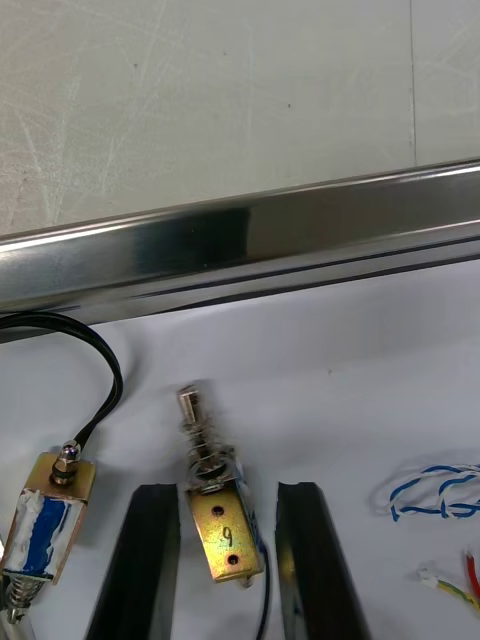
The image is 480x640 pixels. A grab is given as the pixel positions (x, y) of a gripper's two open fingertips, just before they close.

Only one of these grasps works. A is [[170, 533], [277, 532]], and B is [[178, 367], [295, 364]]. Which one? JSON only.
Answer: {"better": "A", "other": "misses"}

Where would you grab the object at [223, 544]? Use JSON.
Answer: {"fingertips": [[156, 519], [283, 453]]}

